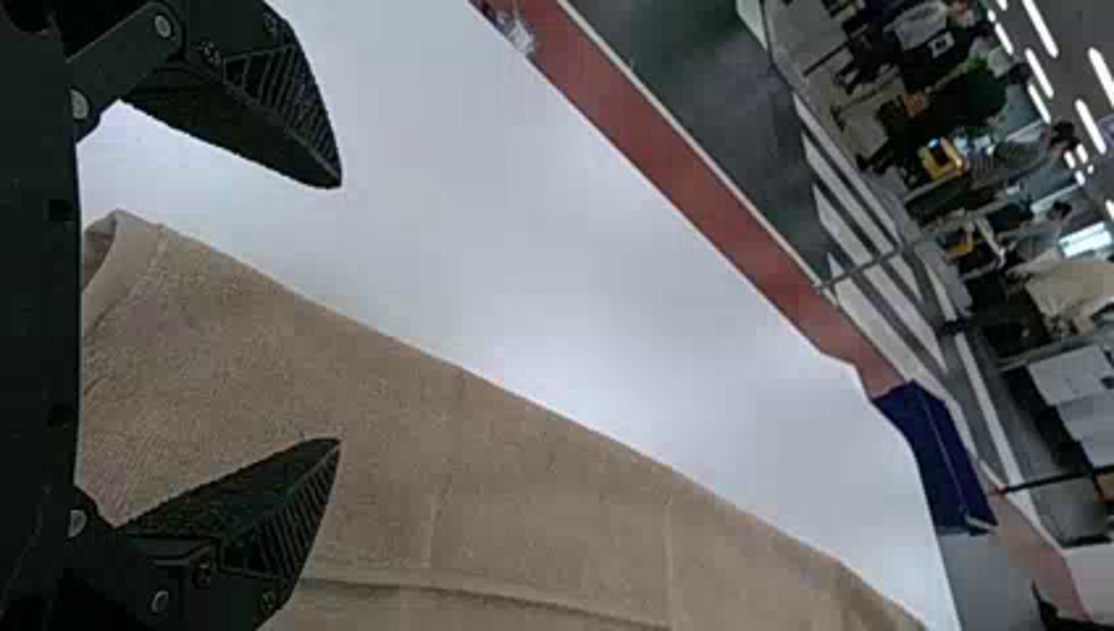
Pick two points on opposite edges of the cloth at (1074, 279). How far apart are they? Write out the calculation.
Actual size ≈ 70.5 cm
Edges: (1059, 316), (1084, 258)
Size in the image = sqrt((1084 - 1059)^2 + (316 - 258)^2) = 63 px
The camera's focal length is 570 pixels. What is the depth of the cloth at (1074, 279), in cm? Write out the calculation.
Depth = focal length * actual size / size in the image = 570 * 70.5 / 63 = 637.9 cm
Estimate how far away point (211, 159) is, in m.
0.312
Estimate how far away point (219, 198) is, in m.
0.305
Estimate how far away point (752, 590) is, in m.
0.474
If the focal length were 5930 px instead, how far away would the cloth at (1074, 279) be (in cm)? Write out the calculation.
Depth = focal length * actual size / size in the image = 5930 * 70.5 / 63 = 6636.0 cm
